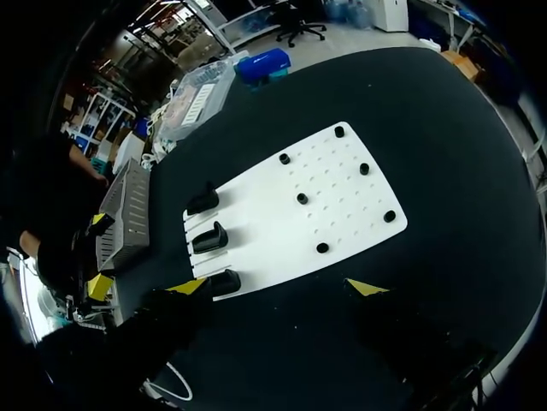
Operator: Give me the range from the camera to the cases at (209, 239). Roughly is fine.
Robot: 0.22 meters
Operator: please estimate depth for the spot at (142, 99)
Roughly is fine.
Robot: 2.12 meters
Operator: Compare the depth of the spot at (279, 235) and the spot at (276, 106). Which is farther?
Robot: the spot at (276, 106)
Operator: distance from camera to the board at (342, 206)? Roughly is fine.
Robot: 0.19 meters
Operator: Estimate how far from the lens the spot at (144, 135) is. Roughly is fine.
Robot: 2.14 meters
